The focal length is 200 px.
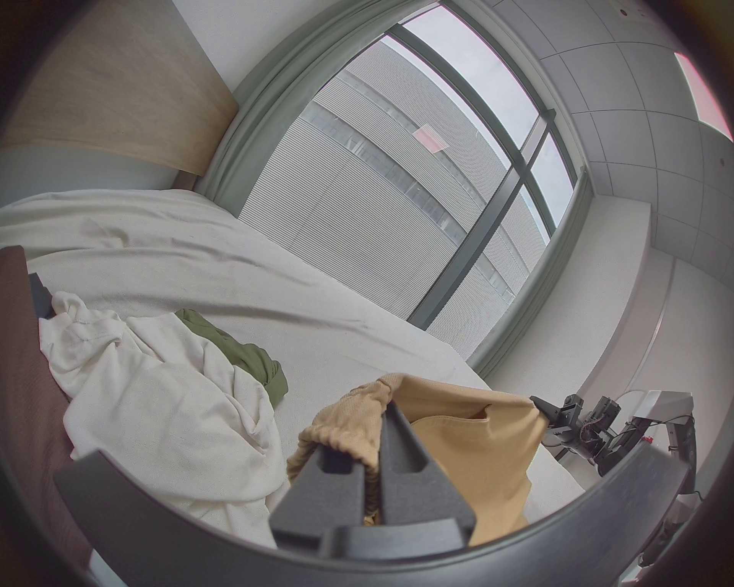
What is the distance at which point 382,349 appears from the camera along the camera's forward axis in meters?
0.585

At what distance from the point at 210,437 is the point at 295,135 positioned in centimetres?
123.7

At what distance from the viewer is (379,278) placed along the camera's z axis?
1.281 m

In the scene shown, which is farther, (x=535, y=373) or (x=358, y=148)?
(x=535, y=373)

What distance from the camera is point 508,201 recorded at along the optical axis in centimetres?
121.6

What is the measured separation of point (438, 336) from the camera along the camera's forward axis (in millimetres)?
1497

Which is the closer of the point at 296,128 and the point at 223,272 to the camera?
the point at 223,272

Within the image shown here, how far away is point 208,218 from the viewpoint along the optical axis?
56.0 cm

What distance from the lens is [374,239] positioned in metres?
1.186

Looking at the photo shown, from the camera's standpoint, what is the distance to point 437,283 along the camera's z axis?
142.6cm

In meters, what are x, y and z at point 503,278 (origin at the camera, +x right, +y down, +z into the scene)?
(1.179, -0.128, 1.502)

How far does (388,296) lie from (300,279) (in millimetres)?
782

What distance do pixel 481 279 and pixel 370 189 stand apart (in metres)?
1.079

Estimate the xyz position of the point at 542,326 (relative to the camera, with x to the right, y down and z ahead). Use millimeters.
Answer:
(1744, 322, 1556)

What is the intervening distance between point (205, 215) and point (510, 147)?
2076 mm

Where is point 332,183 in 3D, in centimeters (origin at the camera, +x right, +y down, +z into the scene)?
(-18.5, -60.8, 100.2)

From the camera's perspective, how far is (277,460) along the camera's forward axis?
14.1 centimetres

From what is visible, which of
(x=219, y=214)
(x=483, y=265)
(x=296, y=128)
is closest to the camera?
(x=219, y=214)

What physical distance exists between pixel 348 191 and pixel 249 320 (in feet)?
3.153

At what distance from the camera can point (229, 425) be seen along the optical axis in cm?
12.0

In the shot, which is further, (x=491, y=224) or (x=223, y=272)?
(x=491, y=224)

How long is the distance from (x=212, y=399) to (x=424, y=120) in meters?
1.557

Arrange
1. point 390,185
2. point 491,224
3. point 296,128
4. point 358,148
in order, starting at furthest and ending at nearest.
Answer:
1. point 491,224
2. point 390,185
3. point 358,148
4. point 296,128
